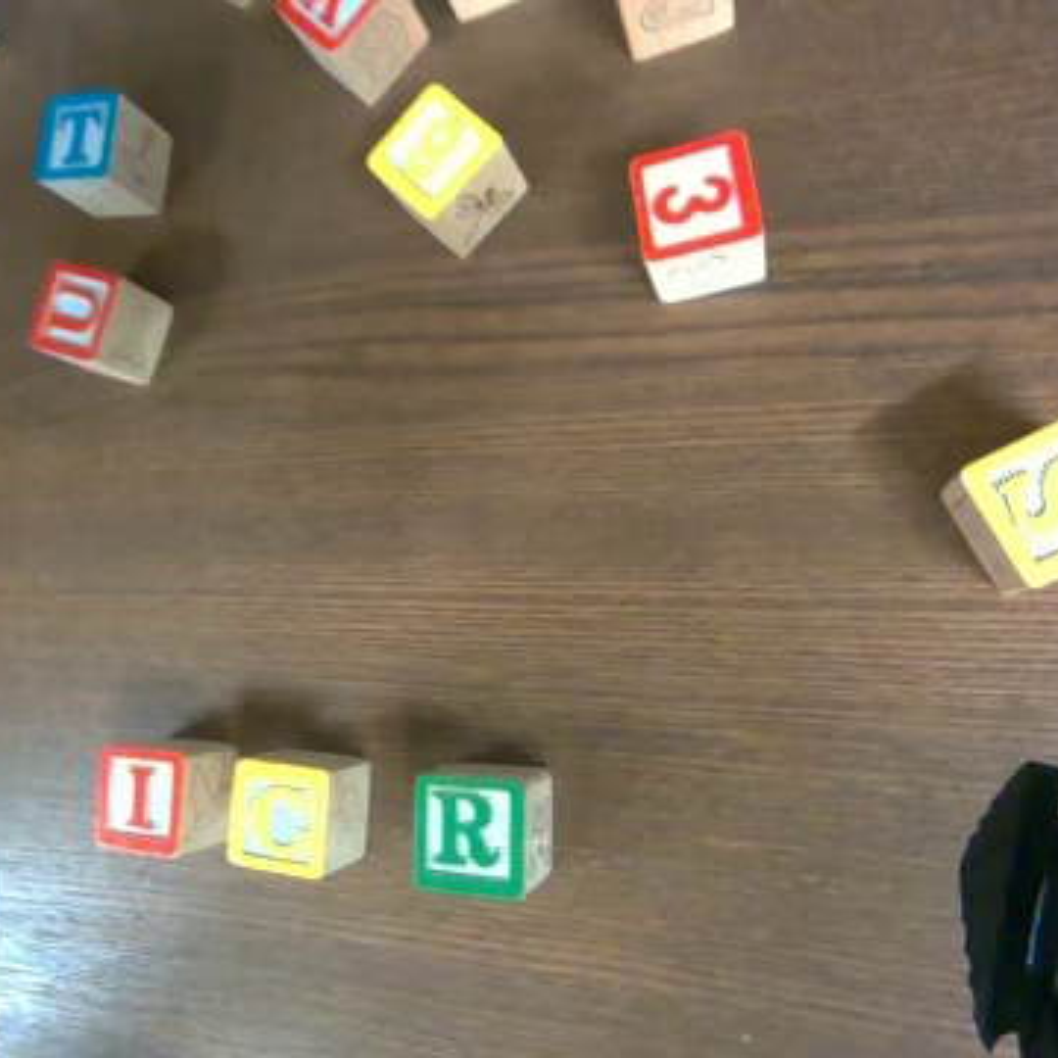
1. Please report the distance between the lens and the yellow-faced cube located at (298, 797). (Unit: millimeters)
267 mm.
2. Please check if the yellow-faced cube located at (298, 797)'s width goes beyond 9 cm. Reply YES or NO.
NO.
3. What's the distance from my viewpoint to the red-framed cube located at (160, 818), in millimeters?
282 mm.
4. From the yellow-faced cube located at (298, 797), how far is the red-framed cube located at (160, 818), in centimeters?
4.7 cm.
